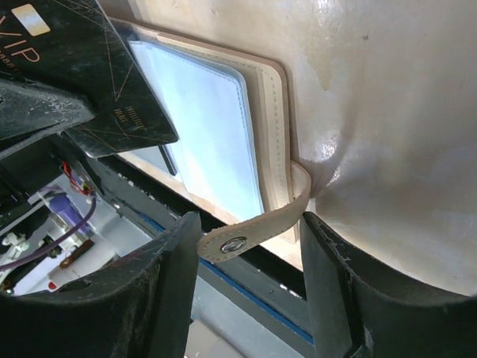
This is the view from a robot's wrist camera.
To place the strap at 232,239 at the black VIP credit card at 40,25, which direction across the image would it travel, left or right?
Left
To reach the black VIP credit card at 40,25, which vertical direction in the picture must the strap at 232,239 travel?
Up
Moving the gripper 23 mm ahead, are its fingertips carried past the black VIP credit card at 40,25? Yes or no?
No
